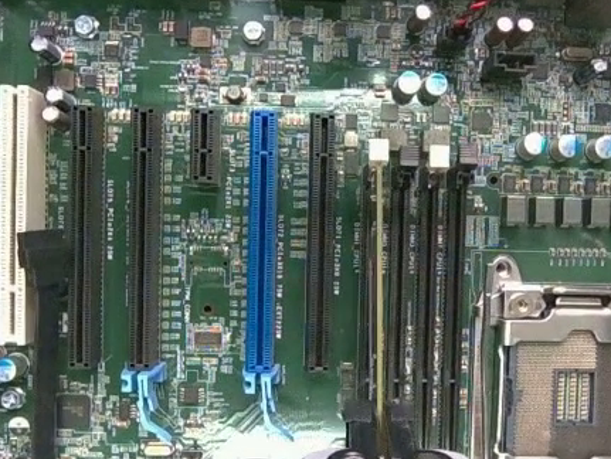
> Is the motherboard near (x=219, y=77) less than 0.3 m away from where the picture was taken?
yes
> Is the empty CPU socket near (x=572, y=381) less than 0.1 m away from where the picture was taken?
no
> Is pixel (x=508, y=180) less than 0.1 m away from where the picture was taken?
no
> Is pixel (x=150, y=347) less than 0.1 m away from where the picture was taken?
no
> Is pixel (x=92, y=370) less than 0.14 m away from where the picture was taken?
no
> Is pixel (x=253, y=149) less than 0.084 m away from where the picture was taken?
no
